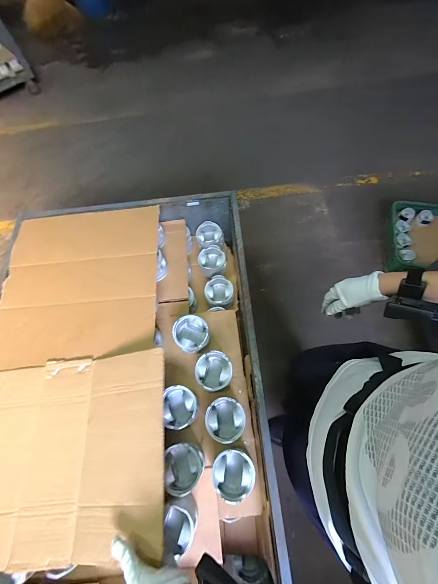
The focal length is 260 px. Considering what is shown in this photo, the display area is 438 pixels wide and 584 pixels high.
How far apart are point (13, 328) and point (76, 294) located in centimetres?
17.8

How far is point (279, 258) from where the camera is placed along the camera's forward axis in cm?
149.0

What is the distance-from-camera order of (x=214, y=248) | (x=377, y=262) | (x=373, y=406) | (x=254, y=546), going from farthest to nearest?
(x=377, y=262), (x=214, y=248), (x=254, y=546), (x=373, y=406)

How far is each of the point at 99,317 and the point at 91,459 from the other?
32.7 cm

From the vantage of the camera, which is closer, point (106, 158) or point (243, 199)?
point (243, 199)

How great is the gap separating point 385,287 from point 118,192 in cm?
224.2

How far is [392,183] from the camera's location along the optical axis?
1.642 meters

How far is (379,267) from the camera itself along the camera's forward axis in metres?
1.470

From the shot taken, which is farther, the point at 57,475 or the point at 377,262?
the point at 377,262

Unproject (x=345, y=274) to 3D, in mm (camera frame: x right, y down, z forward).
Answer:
(710, -96, 1452)

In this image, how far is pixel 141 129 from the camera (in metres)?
2.023

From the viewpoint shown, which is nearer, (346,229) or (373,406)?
(373,406)

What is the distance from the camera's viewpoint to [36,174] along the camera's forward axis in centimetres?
200.9

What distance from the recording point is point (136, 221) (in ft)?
2.815

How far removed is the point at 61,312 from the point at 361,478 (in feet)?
2.415

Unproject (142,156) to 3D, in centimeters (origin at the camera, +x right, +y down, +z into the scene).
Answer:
(-64.2, -113.8, 217.1)

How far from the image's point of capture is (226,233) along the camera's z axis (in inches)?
40.67

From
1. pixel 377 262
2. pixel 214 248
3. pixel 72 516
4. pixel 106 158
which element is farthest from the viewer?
pixel 106 158

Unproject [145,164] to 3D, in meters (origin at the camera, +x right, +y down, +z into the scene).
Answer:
(-0.636, -1.098, 2.218)

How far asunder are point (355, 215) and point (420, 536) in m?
1.675

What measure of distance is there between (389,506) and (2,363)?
816 millimetres

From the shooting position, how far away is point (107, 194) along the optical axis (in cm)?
212.0

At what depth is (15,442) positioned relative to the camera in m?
0.579
